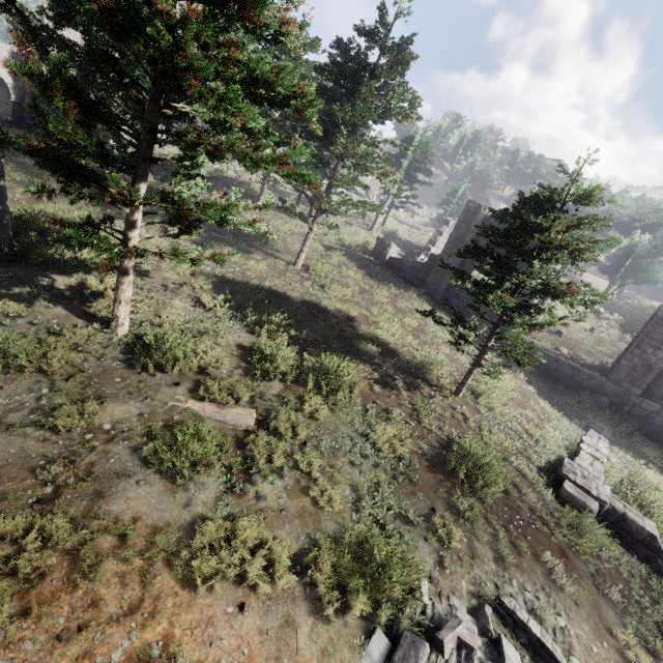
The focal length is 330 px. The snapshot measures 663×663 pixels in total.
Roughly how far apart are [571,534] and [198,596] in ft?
28.5

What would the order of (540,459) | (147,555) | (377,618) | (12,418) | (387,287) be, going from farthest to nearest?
(387,287) > (540,459) > (12,418) > (377,618) > (147,555)

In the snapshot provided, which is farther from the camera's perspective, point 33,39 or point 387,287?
point 387,287

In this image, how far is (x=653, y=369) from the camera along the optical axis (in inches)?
613

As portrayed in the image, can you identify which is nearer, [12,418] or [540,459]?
[12,418]

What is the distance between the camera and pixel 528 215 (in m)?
9.55

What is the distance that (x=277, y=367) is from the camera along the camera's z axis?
933 cm

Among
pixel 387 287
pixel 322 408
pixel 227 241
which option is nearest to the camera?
pixel 322 408

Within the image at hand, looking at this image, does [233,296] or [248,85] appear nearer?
[248,85]

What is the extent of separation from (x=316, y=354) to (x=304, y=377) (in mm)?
1039

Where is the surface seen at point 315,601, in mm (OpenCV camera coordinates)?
(-245, 4121, 5062)

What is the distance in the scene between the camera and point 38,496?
15.4 ft

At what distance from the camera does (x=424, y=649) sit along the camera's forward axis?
4.82 metres

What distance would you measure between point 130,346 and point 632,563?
1376 cm

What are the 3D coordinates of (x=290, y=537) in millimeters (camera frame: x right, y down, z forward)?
(-705, 3543, 5711)

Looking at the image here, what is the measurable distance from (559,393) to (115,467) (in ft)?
61.8

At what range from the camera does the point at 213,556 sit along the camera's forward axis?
4.76m

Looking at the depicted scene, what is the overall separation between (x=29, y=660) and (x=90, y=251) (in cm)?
1104

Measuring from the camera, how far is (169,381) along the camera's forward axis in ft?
24.6

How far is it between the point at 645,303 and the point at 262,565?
42032 millimetres

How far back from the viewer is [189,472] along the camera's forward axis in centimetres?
555

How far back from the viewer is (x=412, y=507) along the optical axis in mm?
7352

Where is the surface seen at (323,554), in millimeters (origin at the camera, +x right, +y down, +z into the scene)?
(-129, 3714, 5516)
